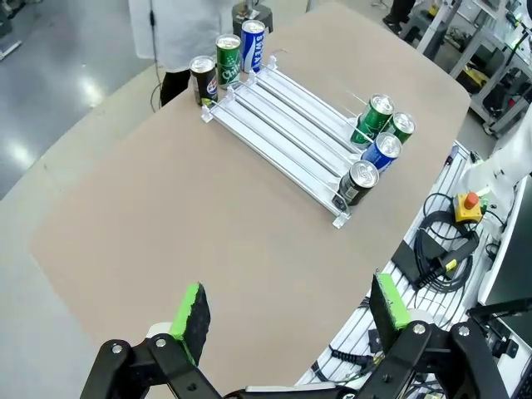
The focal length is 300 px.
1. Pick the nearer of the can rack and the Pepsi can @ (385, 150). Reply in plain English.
In this photo, of the can rack and the Pepsi can @ (385, 150), the one closer to the camera is the Pepsi can.
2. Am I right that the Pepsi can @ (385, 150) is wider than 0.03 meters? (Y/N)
Y
